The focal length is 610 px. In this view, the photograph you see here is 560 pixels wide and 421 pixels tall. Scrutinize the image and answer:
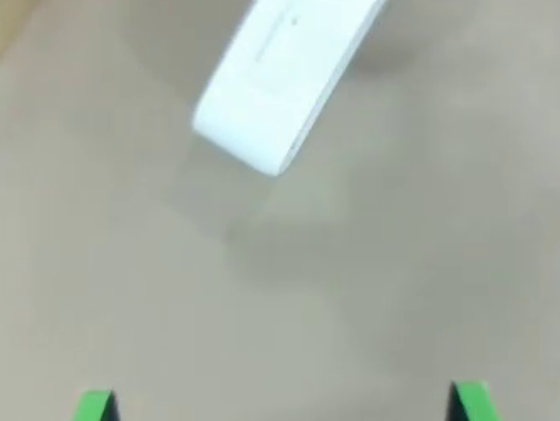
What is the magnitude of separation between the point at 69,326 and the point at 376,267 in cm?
19.9

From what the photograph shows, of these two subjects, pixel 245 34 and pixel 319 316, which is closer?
pixel 245 34

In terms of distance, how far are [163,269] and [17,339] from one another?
120 millimetres

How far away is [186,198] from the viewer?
35.8 centimetres

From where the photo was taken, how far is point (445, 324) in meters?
0.36

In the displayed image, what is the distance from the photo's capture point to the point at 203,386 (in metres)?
0.38

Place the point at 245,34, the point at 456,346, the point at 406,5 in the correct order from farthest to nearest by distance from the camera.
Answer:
the point at 456,346 → the point at 406,5 → the point at 245,34

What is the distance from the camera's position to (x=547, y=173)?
13.27 inches

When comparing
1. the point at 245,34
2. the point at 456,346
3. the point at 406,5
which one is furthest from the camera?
the point at 456,346

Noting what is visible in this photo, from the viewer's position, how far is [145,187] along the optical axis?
0.36m

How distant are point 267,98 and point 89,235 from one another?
0.521ft

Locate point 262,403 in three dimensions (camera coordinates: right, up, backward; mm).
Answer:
(-11, -122, -373)

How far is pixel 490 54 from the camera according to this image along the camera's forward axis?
330 mm

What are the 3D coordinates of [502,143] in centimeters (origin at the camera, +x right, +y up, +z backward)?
(12.8, 3.9, -33.7)

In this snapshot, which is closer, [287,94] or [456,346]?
[287,94]

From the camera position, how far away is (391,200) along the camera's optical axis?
348 mm

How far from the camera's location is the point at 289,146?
0.28m

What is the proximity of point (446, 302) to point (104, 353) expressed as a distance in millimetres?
218

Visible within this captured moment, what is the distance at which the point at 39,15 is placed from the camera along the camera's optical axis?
1.151 ft

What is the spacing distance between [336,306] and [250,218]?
0.07 metres

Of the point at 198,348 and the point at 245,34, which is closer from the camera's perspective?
the point at 245,34

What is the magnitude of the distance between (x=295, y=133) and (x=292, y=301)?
0.401 feet

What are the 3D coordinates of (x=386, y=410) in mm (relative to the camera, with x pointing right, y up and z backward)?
(67, -125, -367)
